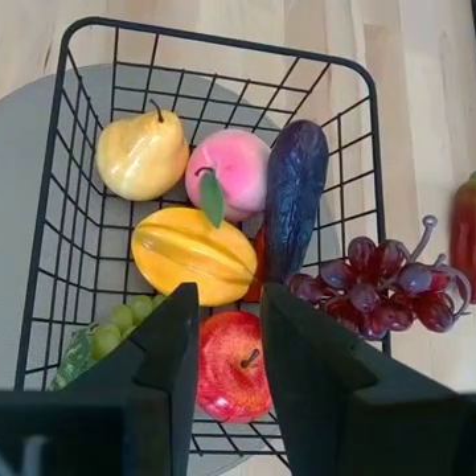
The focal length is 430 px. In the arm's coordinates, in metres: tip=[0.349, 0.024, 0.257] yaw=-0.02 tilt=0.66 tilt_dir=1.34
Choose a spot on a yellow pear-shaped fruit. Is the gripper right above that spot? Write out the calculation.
Yellow pear-shaped fruit: at (144, 147)
Where the gripper would land: (143, 346)
Gap right in the picture ≈ -0.009 m
Gap up in the picture ≈ 0.144 m
Picture right, in the arm's axes = (cos(yaw), sin(yaw)) = (cos(-0.02), sin(-0.02)) = (1.000, -0.020)
Picture up, in the arm's axes = (-sin(yaw), cos(yaw)) = (0.020, 1.000)
Move = gap right · picture right + gap up · picture up = -0.009 · (1.000, -0.020) + 0.144 · (0.020, 1.000) = (-0.006, 0.144) m
Goal = tip + move = (0.349, 0.024) + (-0.006, 0.144) = (0.343, 0.168) m
Length of the move = √((-0.006)² + 0.144²) = 0.144 m
Lined up (within 0.02 m)? 0.144 ≥ 0.02, so no
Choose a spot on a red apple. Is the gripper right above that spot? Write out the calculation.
Red apple: at (232, 392)
Where the gripper would land: (143, 346)
Gap right in the picture ≈ 0.056 m
Gap up in the picture ≈ -0.032 m
Picture right, in the arm's axes = (cos(yaw), sin(yaw)) = (cos(-0.02), sin(-0.02)) = (1.000, -0.020)
Picture up, in the arm's axes = (-sin(yaw), cos(yaw)) = (0.020, 1.000)
Move = gap right · picture right + gap up · picture up = 0.056 · (1.000, -0.020) + (-0.032) · (0.020, 1.000) = (0.055, -0.033) m
Goal = tip + move = (0.349, 0.024) + (0.055, -0.033) = (0.404, -0.009) m
Length of the move = √(0.055² + (-0.033)²) = 0.064 m
Lined up (within 0.02 m)? 0.064 ≥ 0.02, so no
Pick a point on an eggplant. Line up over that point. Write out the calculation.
Eggplant: at (296, 169)
Where the gripper would land: (143, 346)
Gap right in the picture ≈ 0.102 m
Gap up in the picture ≈ 0.123 m
Picture right, in the arm's axes = (cos(yaw), sin(yaw)) = (cos(-0.02), sin(-0.02)) = (1.000, -0.020)
Picture up, in the arm's axes = (-sin(yaw), cos(yaw)) = (0.020, 1.000)
Move = gap right · picture right + gap up · picture up = 0.102 · (1.000, -0.020) + 0.123 · (0.020, 1.000) = (0.104, 0.121) m
Goal = tip + move = (0.349, 0.024) + (0.104, 0.121) = (0.453, 0.145) m
Length of the move = √(0.104² + 0.121²) = 0.160 m
Already lined up (within 0.02 m)? 0.160 ≥ 0.02, so no
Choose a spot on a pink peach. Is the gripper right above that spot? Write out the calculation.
Pink peach: at (232, 151)
Where the gripper would land: (143, 346)
Gap right in the picture ≈ 0.061 m
Gap up in the picture ≈ 0.148 m
Picture right, in the arm's axes = (cos(yaw), sin(yaw)) = (cos(-0.02), sin(-0.02)) = (1.000, -0.020)
Picture up, in the arm's axes = (-sin(yaw), cos(yaw)) = (0.020, 1.000)
Move = gap right · picture right + gap up · picture up = 0.061 · (1.000, -0.020) + 0.148 · (0.020, 1.000) = (0.064, 0.147) m
Goal = tip + move = (0.349, 0.024) + (0.064, 0.147) = (0.413, 0.171) m
Length of the move = √(0.064² + 0.147²) = 0.160 m
Lined up (within 0.02 m)? 0.160 ≥ 0.02, so no
